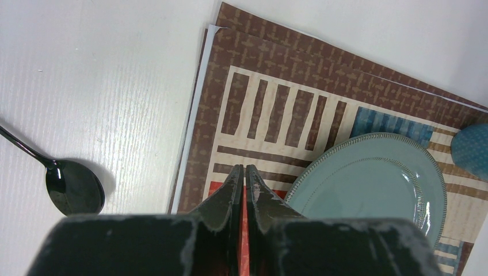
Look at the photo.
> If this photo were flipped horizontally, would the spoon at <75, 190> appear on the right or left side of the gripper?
right
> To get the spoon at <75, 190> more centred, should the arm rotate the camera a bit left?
yes
